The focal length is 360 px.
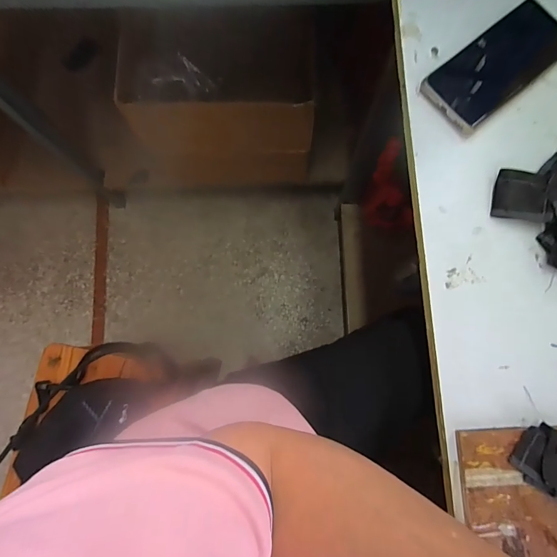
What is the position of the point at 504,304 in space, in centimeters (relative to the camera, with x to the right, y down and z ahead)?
(21.7, 2.5, 33.8)

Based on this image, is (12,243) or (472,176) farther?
(12,243)

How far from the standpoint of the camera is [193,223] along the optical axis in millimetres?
1151

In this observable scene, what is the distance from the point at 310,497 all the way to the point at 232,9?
0.968 m

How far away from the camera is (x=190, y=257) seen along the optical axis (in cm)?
113.7

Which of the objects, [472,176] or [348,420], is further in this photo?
[348,420]

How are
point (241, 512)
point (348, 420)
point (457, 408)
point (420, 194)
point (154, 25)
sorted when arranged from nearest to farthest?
point (241, 512)
point (457, 408)
point (420, 194)
point (348, 420)
point (154, 25)

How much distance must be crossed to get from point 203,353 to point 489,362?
894mm

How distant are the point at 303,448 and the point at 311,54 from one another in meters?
0.922

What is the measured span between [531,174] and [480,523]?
0.323 m

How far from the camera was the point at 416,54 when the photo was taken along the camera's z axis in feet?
1.261

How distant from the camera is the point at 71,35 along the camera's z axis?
104.5 centimetres

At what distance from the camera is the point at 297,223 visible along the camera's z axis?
1135 millimetres

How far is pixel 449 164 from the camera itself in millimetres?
364

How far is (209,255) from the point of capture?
113.2 centimetres

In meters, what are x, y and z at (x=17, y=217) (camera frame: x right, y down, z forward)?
(-0.829, -0.193, 1.168)

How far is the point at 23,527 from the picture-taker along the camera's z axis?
0.129 m

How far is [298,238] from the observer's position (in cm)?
113.1

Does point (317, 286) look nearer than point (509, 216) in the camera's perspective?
No

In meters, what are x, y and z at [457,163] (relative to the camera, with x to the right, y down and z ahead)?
(0.183, -0.118, 0.364)

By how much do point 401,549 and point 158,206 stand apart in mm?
1145

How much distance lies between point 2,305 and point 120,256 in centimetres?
38.3

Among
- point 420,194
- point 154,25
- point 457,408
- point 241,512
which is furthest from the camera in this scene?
point 154,25
